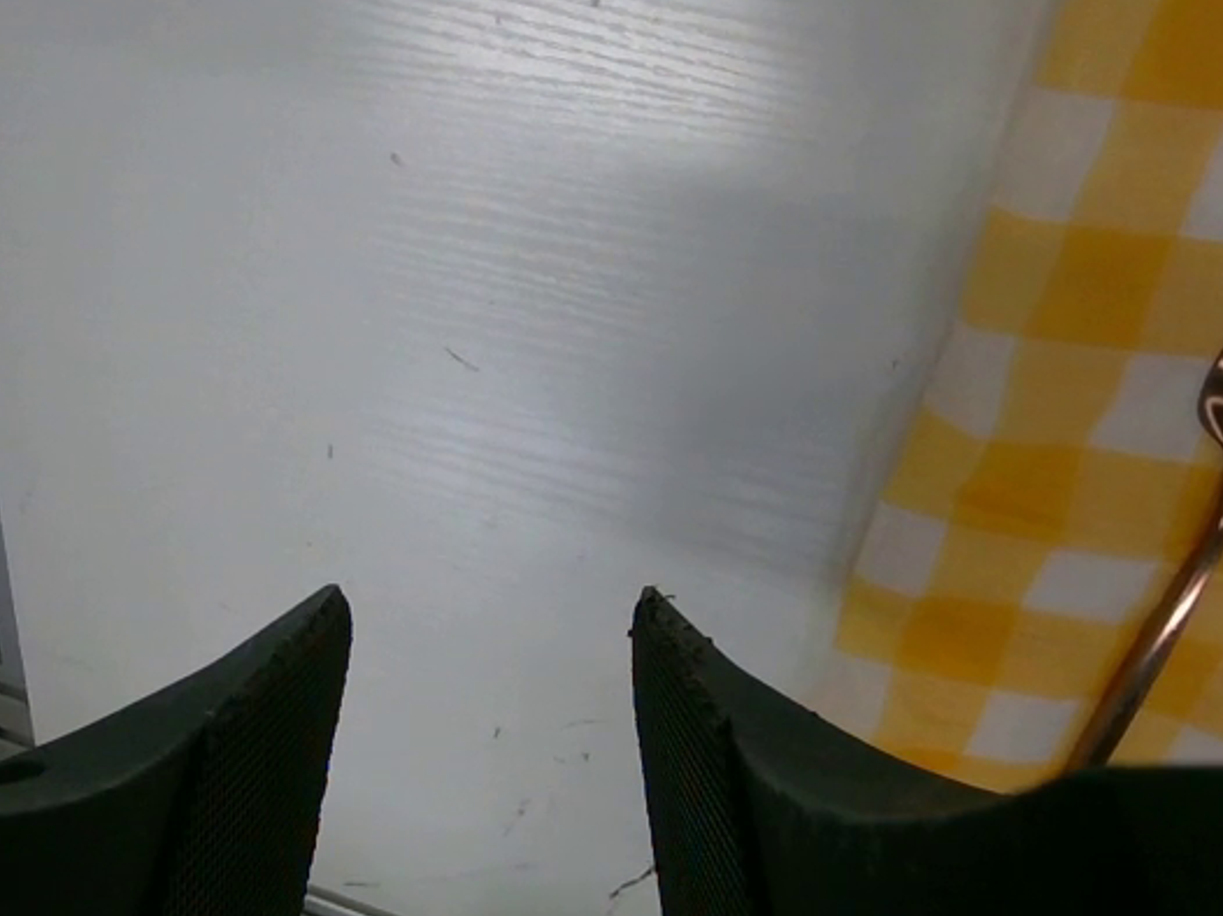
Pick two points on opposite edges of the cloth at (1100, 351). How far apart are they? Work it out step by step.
Physical span ≈ 5.9 cm
Edge pixels: (960, 302), (1199, 387)
Span in the image = sqrt((1199 - 960)^2 + (387 - 302)^2) = 254 px
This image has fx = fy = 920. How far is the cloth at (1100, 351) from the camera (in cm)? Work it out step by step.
Depth = focal length * physical span / span in the image = 920 * 5.9 / 254 = 21.4 cm
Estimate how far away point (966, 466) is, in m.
0.224
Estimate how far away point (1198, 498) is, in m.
0.220
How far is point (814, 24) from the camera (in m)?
0.204
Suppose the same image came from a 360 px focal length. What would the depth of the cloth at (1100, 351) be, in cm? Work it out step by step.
Depth = focal length * physical span / span in the image = 360 * 5.9 / 254 = 8.4 cm
